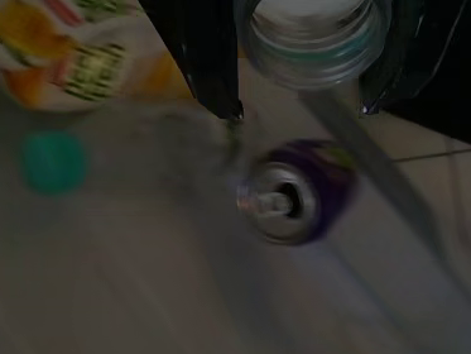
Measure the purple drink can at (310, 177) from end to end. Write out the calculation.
Actual size ≈ 8.1 cm
Edge pixels: (258, 230), (340, 148)
Apparent size = √((340 − 258)² + (230 − 148)²) = 116 px
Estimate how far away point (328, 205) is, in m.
0.316
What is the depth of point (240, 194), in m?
0.338
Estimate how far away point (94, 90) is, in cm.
28.9
